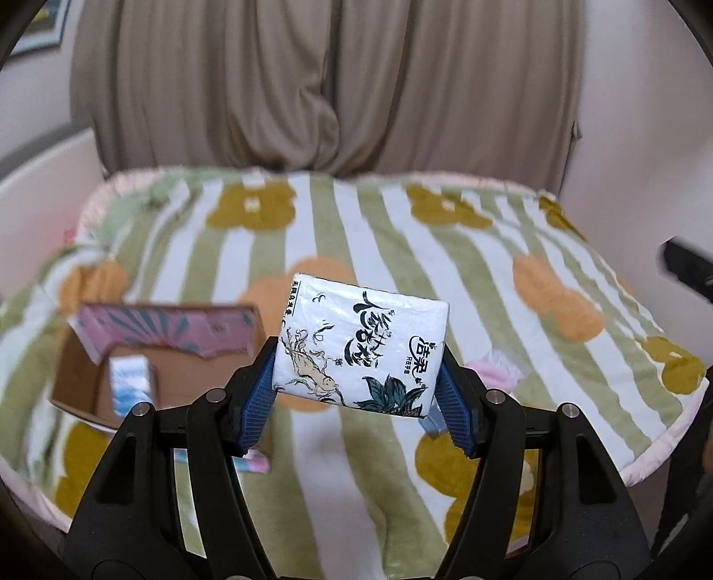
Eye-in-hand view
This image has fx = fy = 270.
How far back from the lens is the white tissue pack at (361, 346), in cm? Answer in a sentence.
Looking through the camera, the white tissue pack at (361, 346) is about 9.5 cm away.

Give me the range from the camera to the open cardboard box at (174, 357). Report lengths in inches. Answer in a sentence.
From where the picture was taken, the open cardboard box at (174, 357) is about 13.0 in away.

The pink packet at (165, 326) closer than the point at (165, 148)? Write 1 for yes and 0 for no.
1

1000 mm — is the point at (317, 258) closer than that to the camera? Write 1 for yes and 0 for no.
1

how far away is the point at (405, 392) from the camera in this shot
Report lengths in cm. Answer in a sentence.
From where the picture was taken, the point at (405, 392) is about 9.2 cm away.

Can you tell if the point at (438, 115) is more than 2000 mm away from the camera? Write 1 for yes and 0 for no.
0

